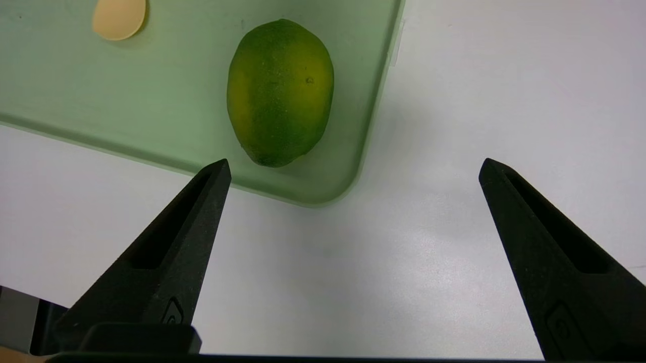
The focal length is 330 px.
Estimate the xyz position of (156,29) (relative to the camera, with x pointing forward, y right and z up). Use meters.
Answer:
(0.240, -0.125, 0.114)

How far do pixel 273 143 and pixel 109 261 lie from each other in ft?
0.63

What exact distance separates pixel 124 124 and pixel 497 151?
10.79 inches

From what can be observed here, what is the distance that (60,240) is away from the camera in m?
0.27

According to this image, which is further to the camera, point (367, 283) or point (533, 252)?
point (367, 283)

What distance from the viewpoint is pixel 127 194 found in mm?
259

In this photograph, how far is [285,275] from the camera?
24.7cm

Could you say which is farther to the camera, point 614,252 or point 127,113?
point 127,113

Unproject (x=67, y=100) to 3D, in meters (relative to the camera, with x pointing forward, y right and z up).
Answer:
(0.256, -0.204, 0.066)

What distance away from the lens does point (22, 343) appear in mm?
402

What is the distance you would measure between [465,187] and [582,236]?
0.15 metres

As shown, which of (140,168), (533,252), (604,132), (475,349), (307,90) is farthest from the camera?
(140,168)

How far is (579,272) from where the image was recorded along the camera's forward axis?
0.235 feet

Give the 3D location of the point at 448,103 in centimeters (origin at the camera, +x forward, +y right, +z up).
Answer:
(22.0, 8.3, 5.4)

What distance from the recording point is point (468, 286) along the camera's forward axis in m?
0.23

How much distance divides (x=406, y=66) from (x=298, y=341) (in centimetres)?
21.7

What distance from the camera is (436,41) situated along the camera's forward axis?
0.22 m

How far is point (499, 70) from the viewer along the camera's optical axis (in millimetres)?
214

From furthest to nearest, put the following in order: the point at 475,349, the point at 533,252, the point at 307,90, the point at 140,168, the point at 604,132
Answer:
1. the point at 140,168
2. the point at 475,349
3. the point at 604,132
4. the point at 307,90
5. the point at 533,252

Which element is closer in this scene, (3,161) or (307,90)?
(307,90)

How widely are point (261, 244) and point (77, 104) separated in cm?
18.3

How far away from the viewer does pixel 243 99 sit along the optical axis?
0.17 m

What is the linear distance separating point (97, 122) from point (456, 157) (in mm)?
271
